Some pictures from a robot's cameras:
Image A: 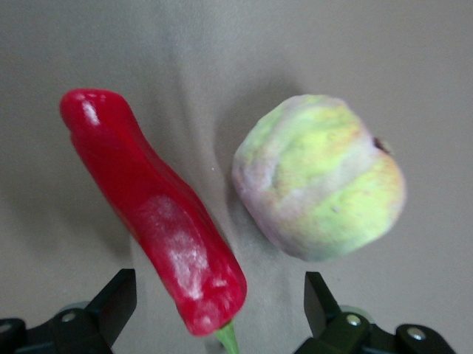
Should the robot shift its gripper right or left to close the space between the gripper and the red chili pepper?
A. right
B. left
B
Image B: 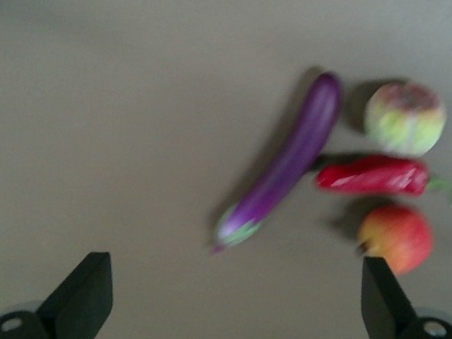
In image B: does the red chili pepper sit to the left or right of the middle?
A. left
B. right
B
